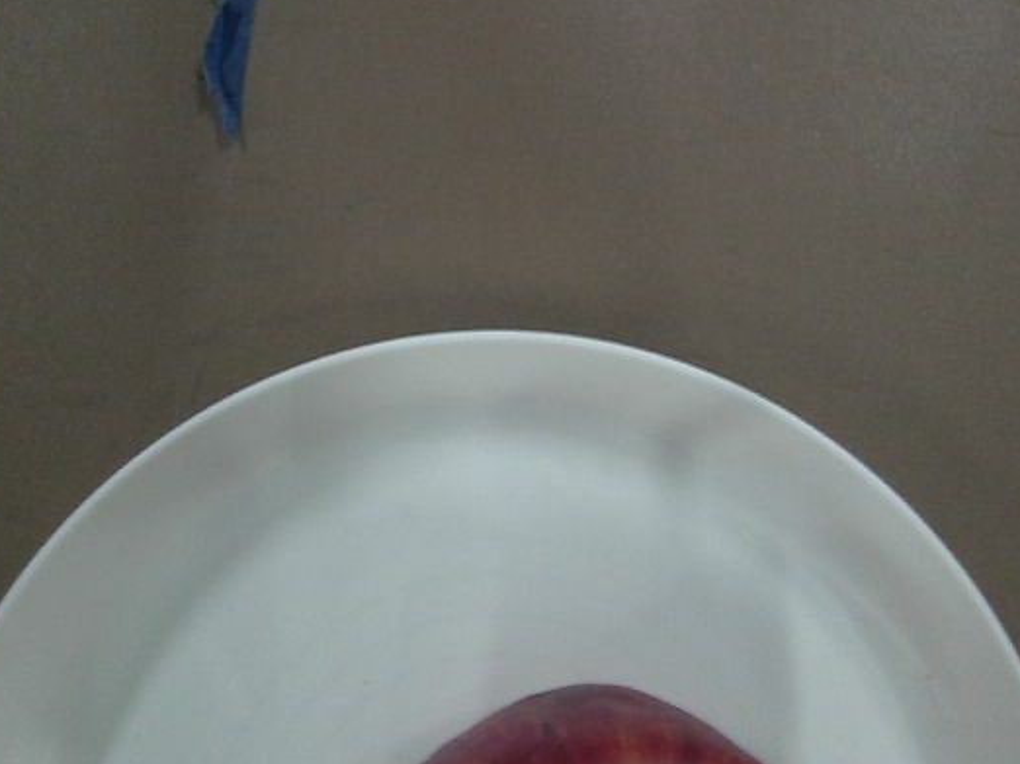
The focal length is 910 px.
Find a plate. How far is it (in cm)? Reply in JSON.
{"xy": [415, 534], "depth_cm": 16.3}
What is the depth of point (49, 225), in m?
0.17
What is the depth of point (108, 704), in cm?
15.5
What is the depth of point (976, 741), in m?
0.15
